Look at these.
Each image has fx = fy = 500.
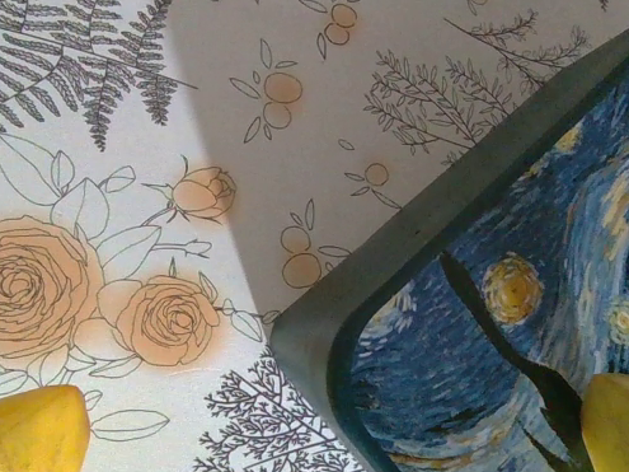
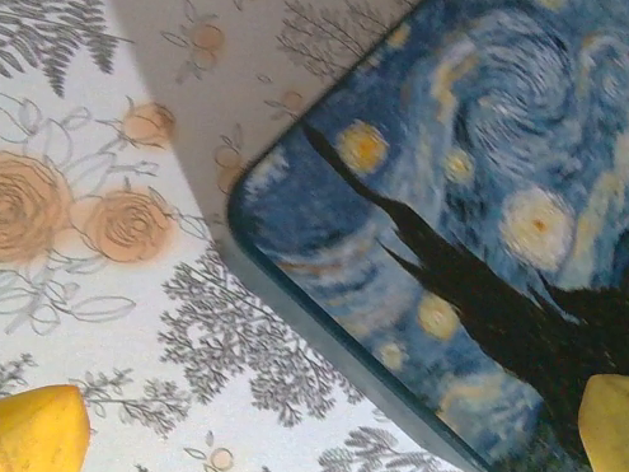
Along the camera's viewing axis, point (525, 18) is 5.8 inches out.
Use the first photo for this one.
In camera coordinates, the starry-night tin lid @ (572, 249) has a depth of 3.8 inches.
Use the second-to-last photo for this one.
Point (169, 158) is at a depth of 6.0 inches.
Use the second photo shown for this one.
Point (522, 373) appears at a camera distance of 5.1 inches.
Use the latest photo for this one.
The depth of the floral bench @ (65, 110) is 7.2 inches.
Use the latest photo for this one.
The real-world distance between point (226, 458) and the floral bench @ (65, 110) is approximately 5.5 inches.
